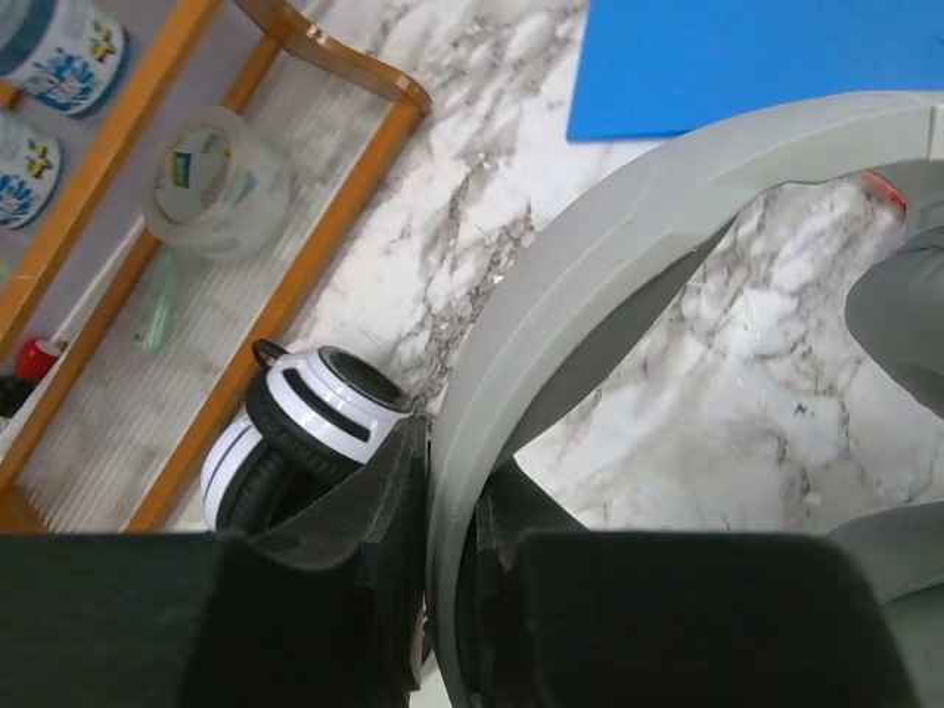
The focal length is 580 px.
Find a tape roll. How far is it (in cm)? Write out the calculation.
Location: (217, 185)
Edges: (164, 145), (266, 241)
Size in pixels = sqrt((266 - 164)**2 + (241 - 145)**2) = 140 px
Real size ~ 11.4 cm
Distance from the camera = focal length * real size / size in pixels = 580 * 11.4 / 140 = 47.2 cm
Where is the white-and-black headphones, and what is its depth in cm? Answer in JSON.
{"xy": [322, 409], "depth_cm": 31.0}
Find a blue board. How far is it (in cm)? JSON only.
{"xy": [670, 67], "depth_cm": 36.6}
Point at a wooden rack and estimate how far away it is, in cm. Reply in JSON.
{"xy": [289, 33], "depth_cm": 44.8}
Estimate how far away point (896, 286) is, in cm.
12.0
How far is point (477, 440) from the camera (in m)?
0.096
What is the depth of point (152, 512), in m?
0.438
